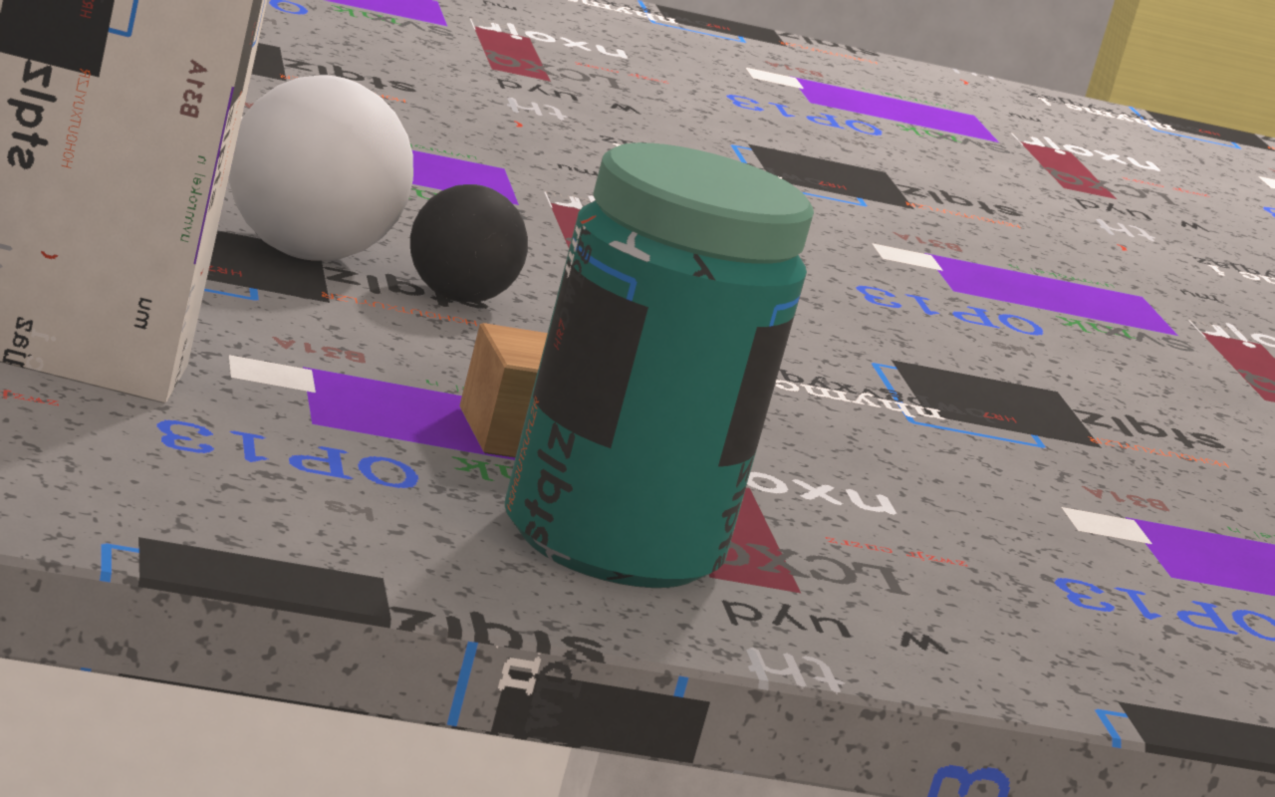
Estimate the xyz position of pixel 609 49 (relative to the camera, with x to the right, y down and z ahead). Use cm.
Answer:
(-1.4, -17.8, 158.5)

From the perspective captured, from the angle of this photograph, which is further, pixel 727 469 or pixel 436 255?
pixel 436 255

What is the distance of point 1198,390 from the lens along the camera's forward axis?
4.159 ft

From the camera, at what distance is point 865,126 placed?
1567mm

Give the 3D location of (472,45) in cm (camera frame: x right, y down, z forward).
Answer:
(-8.0, -17.2, 151.7)

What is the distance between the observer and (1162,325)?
1349 mm

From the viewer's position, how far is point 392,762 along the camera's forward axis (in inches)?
95.84

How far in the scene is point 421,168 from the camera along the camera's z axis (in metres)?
1.286

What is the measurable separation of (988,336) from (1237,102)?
1.593 metres

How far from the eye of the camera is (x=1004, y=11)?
14.014 ft

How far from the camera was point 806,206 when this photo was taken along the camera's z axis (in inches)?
35.54

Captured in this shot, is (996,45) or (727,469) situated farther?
(996,45)

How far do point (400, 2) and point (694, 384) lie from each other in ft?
2.345

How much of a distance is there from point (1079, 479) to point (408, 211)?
11.35 inches

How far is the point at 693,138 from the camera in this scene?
4.763 feet

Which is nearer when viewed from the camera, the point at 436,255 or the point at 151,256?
the point at 151,256

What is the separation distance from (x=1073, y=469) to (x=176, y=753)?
1352 millimetres
